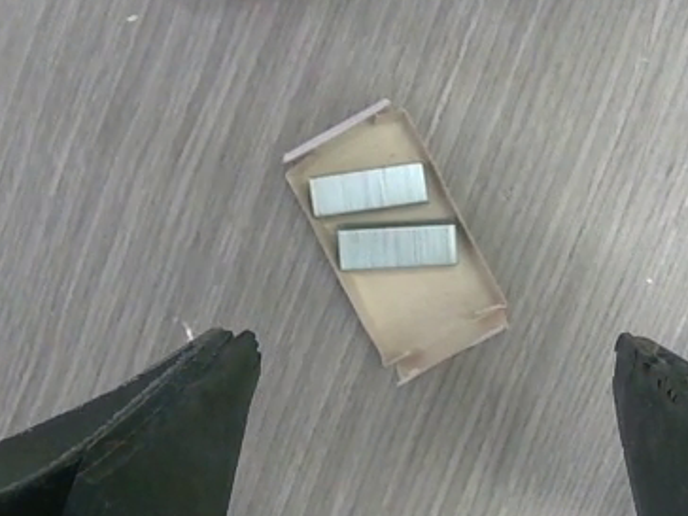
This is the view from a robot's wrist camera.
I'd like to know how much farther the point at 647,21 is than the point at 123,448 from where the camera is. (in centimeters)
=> 12.1
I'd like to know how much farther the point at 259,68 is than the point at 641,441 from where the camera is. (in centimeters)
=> 11.8
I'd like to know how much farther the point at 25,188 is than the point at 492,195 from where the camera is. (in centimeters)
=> 3.5
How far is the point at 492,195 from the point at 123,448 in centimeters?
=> 15.8
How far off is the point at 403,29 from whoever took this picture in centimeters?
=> 23.1
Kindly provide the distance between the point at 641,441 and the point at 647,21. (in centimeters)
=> 14.4
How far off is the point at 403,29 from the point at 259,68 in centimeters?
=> 4.8
